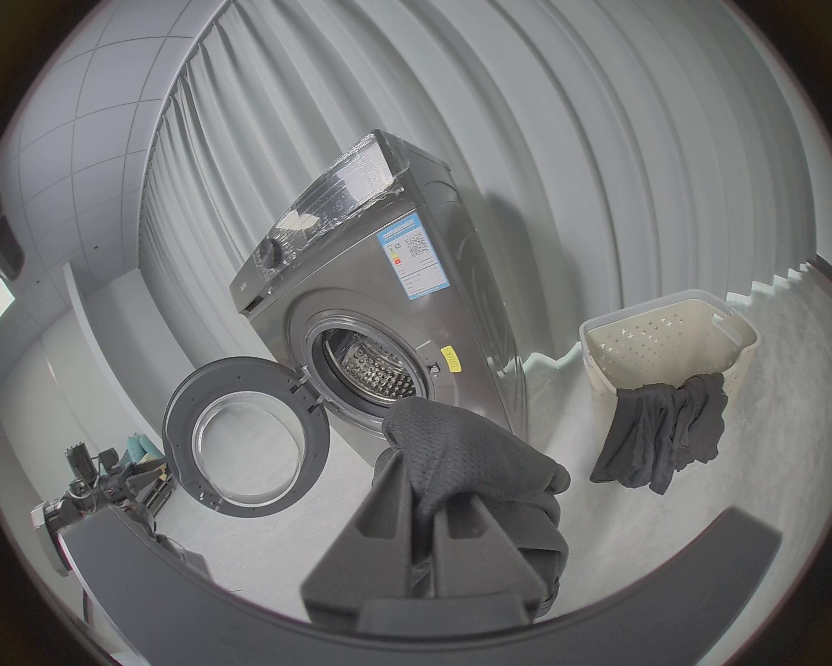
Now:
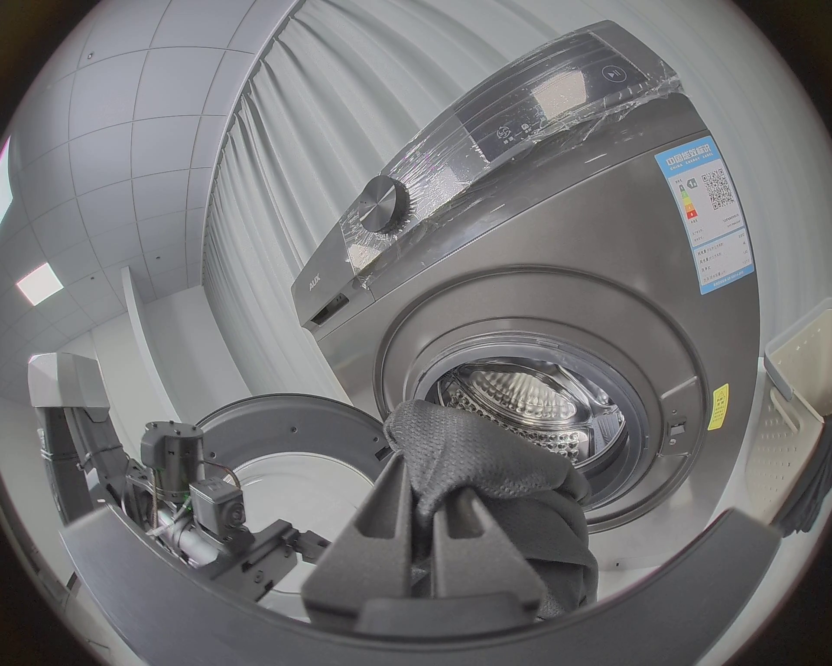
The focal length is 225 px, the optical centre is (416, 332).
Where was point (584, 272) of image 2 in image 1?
[355, 290]
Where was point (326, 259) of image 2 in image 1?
[248, 273]
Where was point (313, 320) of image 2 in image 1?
[246, 309]
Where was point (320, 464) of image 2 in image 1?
[257, 397]
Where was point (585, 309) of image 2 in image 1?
[362, 306]
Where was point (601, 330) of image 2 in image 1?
[373, 316]
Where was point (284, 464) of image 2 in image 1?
[236, 399]
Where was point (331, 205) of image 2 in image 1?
[258, 197]
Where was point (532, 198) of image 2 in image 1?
[328, 257]
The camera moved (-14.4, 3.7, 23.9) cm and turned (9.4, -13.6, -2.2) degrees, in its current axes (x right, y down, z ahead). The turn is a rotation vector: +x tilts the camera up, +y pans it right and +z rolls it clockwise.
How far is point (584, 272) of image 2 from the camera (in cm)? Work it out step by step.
Same point in image 1: (355, 290)
Lens distortion: too large to triangulate
Estimated depth ≈ 15.1 cm
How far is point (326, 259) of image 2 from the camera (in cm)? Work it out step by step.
Same point in image 1: (248, 273)
Lens distortion: too large to triangulate
Estimated depth ≈ 30.6 cm
